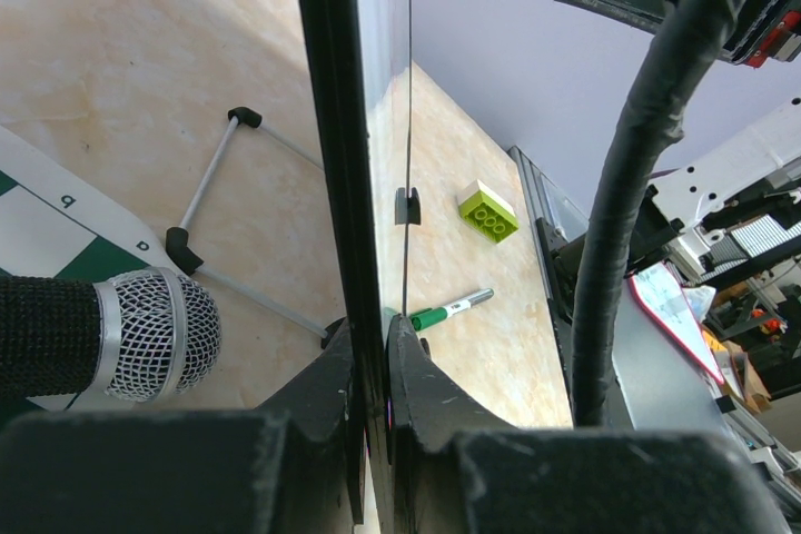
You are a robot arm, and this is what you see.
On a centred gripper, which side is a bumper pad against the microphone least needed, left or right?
right
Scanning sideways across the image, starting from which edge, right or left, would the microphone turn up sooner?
left
